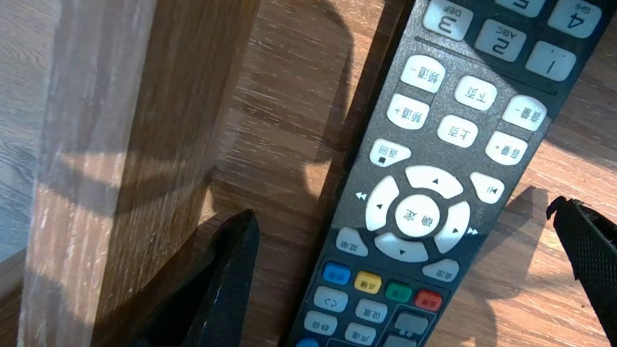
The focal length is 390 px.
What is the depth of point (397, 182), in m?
0.11
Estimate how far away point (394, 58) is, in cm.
9.9
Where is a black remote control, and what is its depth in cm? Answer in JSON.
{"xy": [495, 49], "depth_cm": 9.8}
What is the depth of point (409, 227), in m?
0.12
